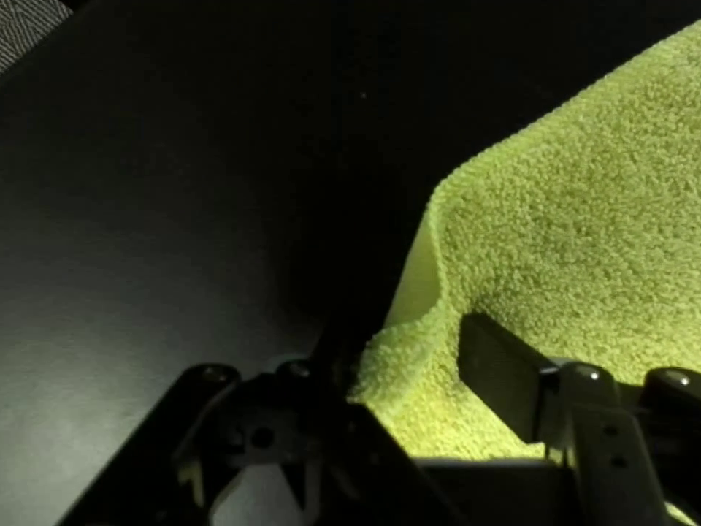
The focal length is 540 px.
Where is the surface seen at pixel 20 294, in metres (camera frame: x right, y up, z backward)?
(-0.099, -0.010, -0.155)

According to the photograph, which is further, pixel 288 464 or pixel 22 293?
pixel 22 293

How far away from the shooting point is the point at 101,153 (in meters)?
0.15

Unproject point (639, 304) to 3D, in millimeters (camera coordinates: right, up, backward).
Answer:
(89, -13, -173)

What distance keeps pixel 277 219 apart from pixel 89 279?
5.9 cm

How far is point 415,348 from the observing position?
167 millimetres

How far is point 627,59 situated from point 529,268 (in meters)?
0.07

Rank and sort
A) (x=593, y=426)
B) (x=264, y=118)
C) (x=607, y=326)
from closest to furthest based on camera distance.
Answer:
(x=593, y=426), (x=264, y=118), (x=607, y=326)

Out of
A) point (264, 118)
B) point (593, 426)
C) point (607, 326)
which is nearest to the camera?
point (593, 426)

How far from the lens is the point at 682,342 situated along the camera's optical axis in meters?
0.18

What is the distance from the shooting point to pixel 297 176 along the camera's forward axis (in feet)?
0.51

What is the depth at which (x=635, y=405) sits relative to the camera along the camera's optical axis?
0.414 ft

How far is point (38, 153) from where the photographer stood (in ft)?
0.48

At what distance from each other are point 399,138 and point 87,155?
0.296ft

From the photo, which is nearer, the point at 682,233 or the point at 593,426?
the point at 593,426

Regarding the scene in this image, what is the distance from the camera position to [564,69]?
0.16 metres

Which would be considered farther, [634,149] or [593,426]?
[634,149]

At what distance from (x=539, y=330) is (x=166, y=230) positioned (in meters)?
0.12

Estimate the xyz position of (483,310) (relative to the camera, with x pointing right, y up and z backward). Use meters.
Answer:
(0.041, -0.015, -0.170)

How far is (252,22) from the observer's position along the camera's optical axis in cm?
14.8

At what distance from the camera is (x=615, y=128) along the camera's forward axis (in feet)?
0.53

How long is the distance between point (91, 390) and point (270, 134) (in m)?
0.10

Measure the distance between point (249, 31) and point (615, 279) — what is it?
132 mm
